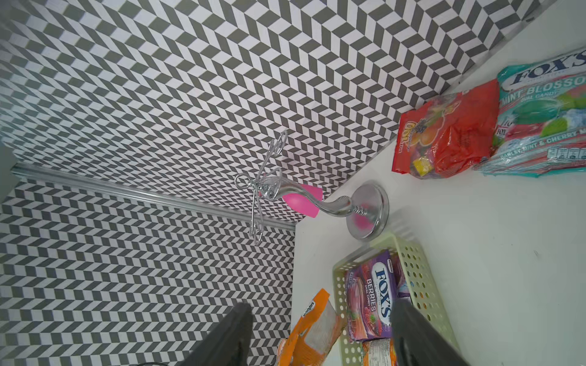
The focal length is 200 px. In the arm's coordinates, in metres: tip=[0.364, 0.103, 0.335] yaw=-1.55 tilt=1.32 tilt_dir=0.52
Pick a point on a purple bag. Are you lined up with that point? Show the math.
Purple bag: at (374, 295)
Spot straight below the gripper: (562, 320)
Error right in the picture: about -0.212 m
Error up in the picture: about 0.042 m
Picture right, in the arm's axes = (cos(yaw), sin(yaw)) = (cos(-1.55), sin(-1.55)) = (0.021, -1.000)
Picture up, in the arm's axes = (-sin(yaw), cos(yaw)) = (1.000, 0.021)
Move = error right * picture right + error up * picture up = -0.212 * (0.021, -1.000) + 0.042 * (1.000, 0.021) = (0.038, 0.213) m
New position = tip + move = (0.364, 0.103) + (0.038, 0.213) = (0.402, 0.316) m
Length of the move = sqrt(0.038^2 + 0.213^2) = 0.216 m
Lined up (within 0.02 m)? 0.216 >= 0.02, so no
